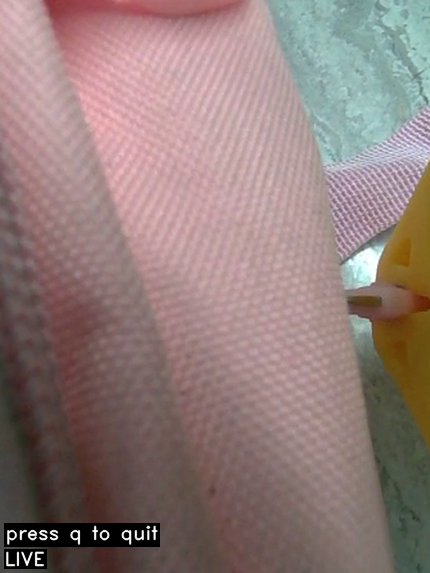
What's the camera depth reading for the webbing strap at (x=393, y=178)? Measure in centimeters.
12.0

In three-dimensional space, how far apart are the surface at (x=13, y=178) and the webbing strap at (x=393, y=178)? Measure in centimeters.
9.3

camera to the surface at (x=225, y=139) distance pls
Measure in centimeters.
6.9

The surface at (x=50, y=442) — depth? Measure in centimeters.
5.2

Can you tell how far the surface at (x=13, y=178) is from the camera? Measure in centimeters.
5.3

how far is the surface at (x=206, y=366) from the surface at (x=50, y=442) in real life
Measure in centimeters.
2.0

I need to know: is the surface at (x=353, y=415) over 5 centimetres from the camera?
Yes.

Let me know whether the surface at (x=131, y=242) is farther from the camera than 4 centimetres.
Yes.

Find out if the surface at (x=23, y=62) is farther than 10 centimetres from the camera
No.

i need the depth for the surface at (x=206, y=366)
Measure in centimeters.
6.2

